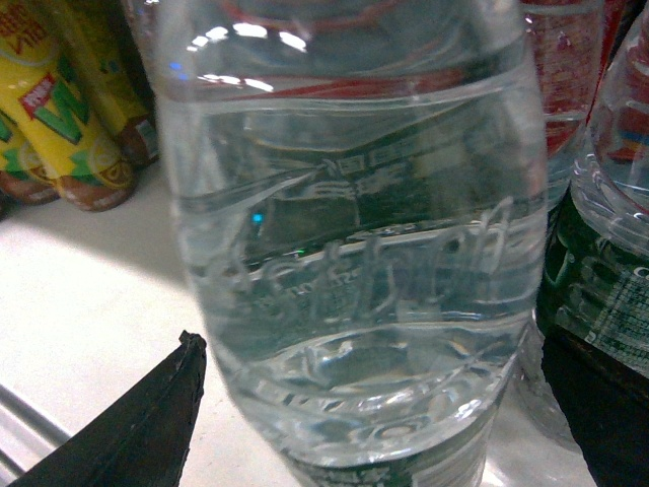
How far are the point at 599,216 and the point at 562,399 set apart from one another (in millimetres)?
51

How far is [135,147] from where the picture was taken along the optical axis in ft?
1.26

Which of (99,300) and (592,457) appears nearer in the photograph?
(592,457)

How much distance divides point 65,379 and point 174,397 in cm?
21.6

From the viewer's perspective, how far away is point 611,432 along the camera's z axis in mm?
79

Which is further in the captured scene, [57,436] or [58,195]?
[58,195]

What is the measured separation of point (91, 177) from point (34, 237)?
80 mm

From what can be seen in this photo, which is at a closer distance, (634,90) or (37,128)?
(634,90)

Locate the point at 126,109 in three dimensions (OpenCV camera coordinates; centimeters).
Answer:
(-18.8, -13.0, 37.1)

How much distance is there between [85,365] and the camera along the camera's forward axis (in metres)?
0.25

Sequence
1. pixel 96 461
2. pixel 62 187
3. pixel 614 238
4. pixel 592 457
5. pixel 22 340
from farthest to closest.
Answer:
pixel 62 187, pixel 22 340, pixel 614 238, pixel 592 457, pixel 96 461

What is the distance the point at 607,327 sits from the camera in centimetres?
12.1

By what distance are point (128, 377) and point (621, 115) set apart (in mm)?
263

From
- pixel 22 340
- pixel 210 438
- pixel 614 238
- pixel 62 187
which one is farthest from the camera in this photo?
pixel 62 187

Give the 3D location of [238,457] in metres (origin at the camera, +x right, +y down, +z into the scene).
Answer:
(-0.045, 0.101, 0.197)

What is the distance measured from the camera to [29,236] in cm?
36.4

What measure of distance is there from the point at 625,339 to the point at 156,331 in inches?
9.78

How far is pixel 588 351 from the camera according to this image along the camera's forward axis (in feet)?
0.28

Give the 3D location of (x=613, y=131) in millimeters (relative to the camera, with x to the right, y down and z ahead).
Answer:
(71, -30, 103)

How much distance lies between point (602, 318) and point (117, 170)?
0.38 meters

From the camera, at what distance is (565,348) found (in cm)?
9.0

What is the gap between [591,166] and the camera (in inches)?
4.33

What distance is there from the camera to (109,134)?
360 millimetres
